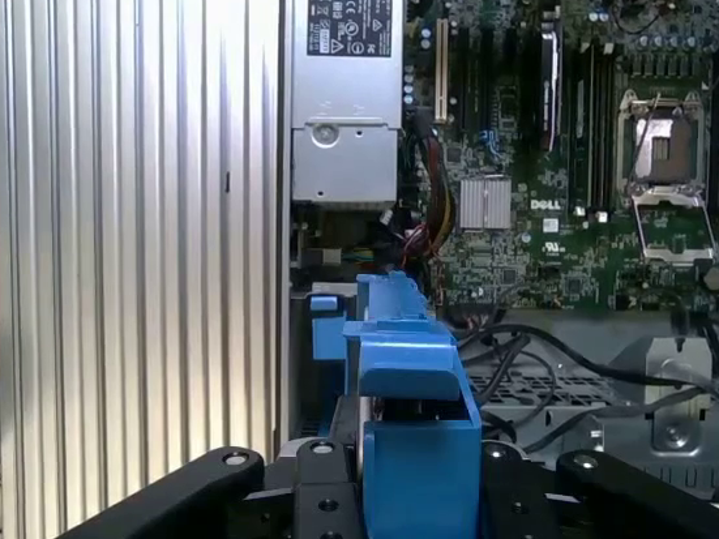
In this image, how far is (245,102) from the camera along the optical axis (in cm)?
46.4

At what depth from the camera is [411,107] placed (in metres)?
0.436

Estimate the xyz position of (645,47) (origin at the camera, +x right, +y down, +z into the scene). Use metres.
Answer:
(0.249, -0.193, 0.445)

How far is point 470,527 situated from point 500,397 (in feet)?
1.074

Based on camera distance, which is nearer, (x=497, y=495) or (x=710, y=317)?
(x=497, y=495)

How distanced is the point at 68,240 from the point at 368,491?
45.6 cm

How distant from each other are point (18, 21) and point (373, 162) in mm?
383

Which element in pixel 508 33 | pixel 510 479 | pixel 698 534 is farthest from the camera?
pixel 508 33

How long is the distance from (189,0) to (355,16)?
23.5 centimetres

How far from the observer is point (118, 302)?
0.467 m

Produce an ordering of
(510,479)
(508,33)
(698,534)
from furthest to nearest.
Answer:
(508,33) > (510,479) > (698,534)

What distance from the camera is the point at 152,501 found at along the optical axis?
9.0cm

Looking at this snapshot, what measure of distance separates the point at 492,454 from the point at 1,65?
541 mm

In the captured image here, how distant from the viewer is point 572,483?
0.334 feet

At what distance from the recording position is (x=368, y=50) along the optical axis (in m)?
0.304

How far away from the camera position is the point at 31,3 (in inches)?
17.83

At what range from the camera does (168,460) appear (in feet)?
1.551

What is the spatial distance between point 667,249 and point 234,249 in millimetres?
387

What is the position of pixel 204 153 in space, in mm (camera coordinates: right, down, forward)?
(-141, -105, 464)

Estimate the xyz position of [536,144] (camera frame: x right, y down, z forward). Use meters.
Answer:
(0.135, -0.095, 0.391)

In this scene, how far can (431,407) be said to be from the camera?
0.349 ft

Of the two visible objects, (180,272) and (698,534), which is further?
(180,272)
